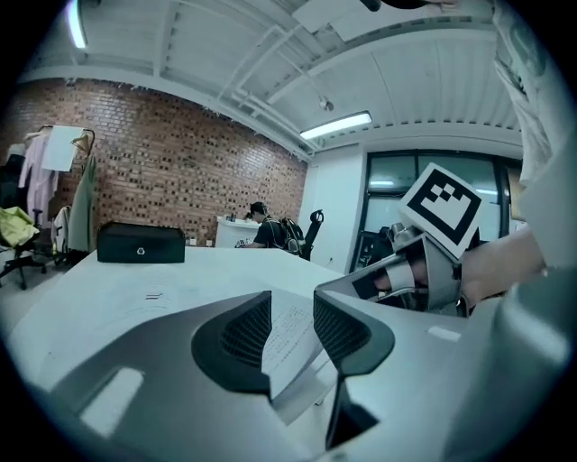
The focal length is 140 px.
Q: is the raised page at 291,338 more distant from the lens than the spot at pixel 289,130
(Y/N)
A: N
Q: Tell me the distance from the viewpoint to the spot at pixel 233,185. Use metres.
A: Looks like 2.052 m.
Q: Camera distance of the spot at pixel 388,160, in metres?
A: I'd say 2.162 m.
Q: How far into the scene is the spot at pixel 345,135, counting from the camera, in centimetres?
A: 236.0 cm or so.
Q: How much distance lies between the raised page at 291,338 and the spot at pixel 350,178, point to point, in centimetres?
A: I get 272.2 cm.
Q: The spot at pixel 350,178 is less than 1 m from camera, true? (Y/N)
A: N
